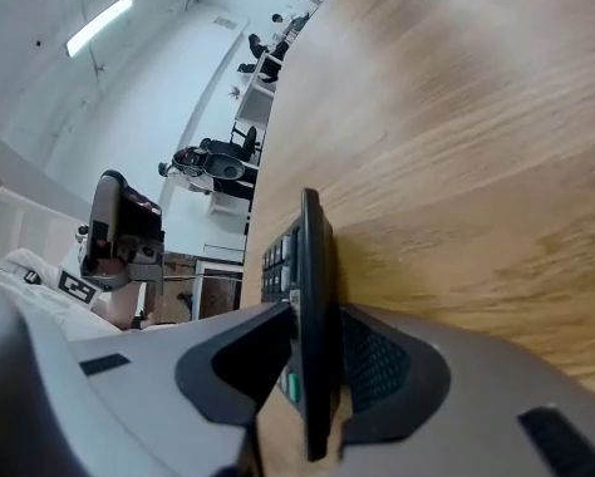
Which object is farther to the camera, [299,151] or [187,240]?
[187,240]

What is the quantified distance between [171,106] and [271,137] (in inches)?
149.59

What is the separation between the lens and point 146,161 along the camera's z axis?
2.478m

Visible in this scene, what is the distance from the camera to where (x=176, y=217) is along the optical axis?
8.899 feet

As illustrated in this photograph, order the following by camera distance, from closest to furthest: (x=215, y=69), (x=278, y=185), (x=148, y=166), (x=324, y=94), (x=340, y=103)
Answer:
(x=340, y=103), (x=324, y=94), (x=278, y=185), (x=148, y=166), (x=215, y=69)

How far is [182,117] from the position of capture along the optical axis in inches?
106.15

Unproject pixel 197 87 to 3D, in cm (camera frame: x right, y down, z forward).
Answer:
(-200.3, -281.9, 276.8)

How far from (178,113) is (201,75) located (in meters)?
1.028

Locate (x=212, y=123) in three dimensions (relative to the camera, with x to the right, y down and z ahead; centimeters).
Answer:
(-160.2, -205.2, 296.8)

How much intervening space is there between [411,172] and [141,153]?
12.219 ft

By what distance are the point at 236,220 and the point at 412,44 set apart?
327.1cm

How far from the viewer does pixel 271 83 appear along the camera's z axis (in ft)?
11.071

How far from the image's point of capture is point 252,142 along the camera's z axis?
9.582 ft

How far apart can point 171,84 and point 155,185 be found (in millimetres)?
1996

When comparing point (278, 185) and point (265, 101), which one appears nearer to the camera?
point (278, 185)

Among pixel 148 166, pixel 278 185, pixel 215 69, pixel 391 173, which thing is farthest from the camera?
pixel 215 69

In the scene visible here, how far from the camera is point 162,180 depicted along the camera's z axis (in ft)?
8.587

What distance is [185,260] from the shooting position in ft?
8.318

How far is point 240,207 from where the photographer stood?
10.327 feet

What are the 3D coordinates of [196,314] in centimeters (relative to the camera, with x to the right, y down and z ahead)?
(-122.6, 94.3, 216.4)

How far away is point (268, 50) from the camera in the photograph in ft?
9.049

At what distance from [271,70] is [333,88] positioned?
430.9 centimetres
